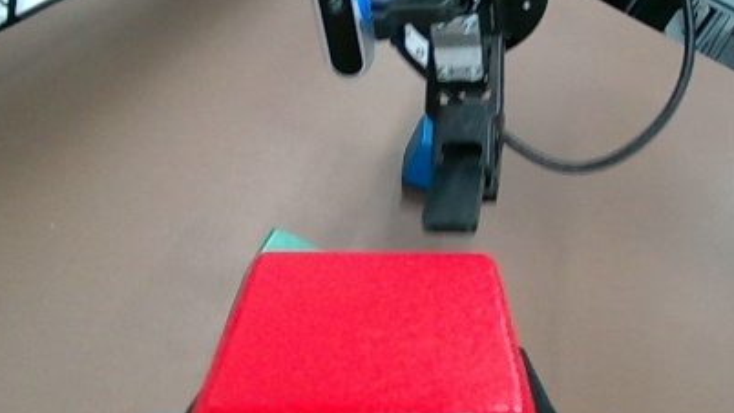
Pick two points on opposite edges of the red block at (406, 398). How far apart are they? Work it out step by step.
True size ≈ 4.9 cm
Edge pixels: (198, 398), (530, 398)
Apparent size = 530 - 198 = 332 px
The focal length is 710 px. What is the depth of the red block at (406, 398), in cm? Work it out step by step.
Distance = focal length · true size / apparent size = 710 · 4.9 / 332 = 10.5 cm
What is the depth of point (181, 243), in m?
0.546
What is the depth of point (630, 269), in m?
0.754
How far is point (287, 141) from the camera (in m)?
0.694
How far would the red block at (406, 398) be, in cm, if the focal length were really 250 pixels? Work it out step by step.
Distance = focal length · true size / apparent size = 250 · 4.9 / 332 = 3.7 cm
